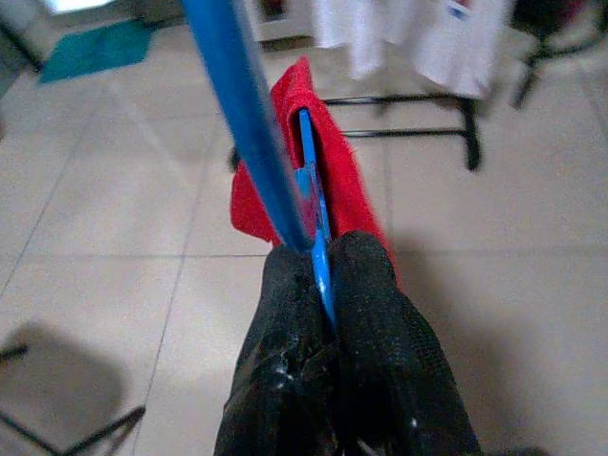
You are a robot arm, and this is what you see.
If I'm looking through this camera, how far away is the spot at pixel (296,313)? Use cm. 7 cm
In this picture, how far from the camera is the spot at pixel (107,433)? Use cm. 79 cm
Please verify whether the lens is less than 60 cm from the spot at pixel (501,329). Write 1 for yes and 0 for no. 0
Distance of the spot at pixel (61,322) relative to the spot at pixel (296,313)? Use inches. 41 in
